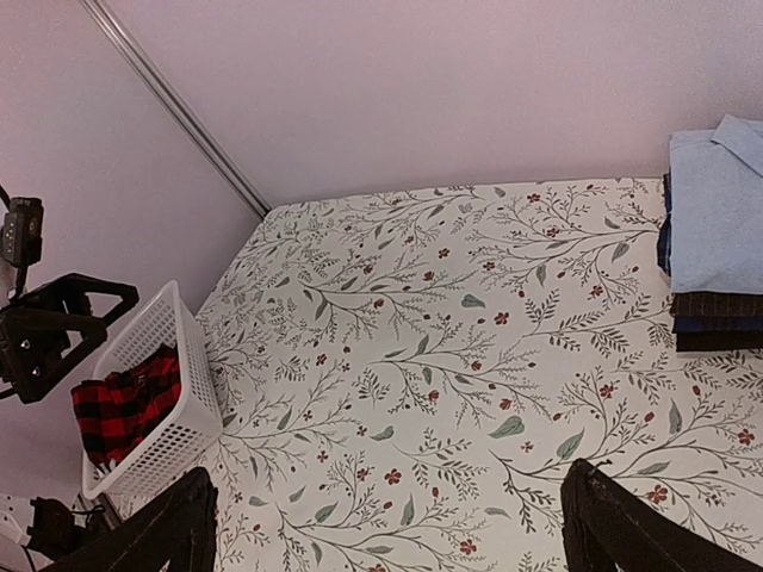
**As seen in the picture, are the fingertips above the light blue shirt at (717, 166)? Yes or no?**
No.

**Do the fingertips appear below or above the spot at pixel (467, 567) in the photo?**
Above.

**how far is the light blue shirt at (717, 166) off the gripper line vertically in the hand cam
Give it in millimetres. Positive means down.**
-68

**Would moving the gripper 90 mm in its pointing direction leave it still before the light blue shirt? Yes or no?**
Yes.

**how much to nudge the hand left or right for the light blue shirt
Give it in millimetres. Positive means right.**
303

